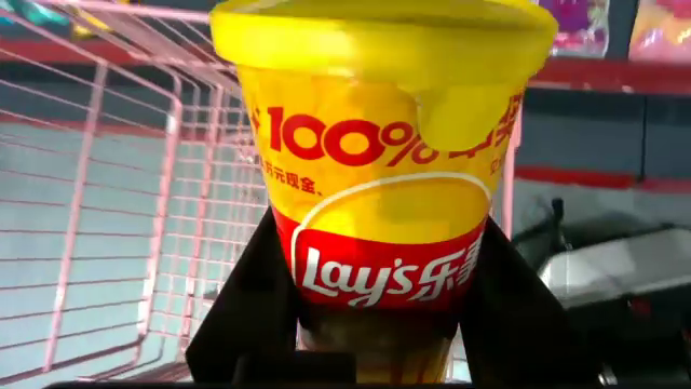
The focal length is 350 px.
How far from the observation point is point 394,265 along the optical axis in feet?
0.219

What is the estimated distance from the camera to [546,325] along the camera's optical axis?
0.067 metres

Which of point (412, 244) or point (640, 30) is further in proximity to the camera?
point (640, 30)

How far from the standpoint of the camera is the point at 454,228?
0.065 metres

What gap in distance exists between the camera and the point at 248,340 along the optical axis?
0.066 meters

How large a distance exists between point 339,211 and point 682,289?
2.834 feet

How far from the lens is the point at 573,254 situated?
2.194 ft

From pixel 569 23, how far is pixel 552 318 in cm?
45.1

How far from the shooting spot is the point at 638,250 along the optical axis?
2.129 ft

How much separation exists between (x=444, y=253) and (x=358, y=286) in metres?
0.018

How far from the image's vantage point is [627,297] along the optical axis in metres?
0.651

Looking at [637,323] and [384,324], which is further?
[637,323]

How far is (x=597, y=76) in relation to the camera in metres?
0.405

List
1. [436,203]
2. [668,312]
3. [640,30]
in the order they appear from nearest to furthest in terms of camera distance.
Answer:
[436,203] → [640,30] → [668,312]

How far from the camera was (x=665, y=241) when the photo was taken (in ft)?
2.103

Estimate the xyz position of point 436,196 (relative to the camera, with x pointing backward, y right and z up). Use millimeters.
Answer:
(-60, 16, 1)

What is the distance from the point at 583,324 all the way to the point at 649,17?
1.776 feet

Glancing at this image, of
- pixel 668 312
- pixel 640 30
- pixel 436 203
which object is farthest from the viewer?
pixel 668 312

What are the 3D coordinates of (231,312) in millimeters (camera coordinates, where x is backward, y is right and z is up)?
(-71, -24, -23)

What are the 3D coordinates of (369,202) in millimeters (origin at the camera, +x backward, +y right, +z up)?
(-60, 4, 0)

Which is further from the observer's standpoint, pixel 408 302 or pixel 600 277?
pixel 600 277
